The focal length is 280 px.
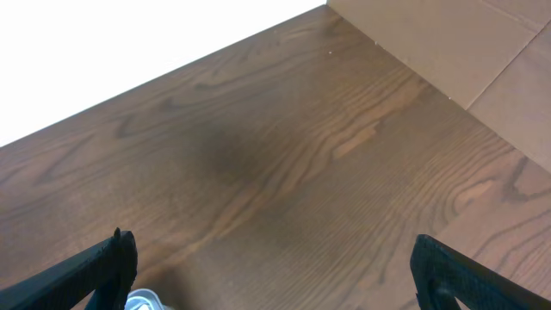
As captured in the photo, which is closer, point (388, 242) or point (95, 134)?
point (388, 242)

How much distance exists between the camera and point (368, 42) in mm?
635

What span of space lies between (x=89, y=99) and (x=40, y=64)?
0.10 metres

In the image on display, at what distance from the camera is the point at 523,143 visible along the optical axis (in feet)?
1.57

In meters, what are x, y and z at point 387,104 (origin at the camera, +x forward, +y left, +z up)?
(0.541, -0.223, 0.096)

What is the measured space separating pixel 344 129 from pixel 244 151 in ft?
0.61

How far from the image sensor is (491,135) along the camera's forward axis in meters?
0.51

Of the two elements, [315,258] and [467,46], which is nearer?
[315,258]

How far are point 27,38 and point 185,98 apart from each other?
0.783 ft

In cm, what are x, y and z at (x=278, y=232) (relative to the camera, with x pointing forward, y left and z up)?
(41.0, -0.8, -11.5)

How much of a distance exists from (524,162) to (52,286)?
63.9 cm

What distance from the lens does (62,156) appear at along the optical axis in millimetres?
468

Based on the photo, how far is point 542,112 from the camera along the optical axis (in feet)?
1.43

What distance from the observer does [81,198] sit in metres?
0.43

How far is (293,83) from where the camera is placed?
0.56 meters

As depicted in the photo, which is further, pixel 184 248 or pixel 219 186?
pixel 219 186

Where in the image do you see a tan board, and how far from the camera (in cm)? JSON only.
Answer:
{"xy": [448, 43], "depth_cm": 50.4}

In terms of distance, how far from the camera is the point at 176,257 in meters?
0.39
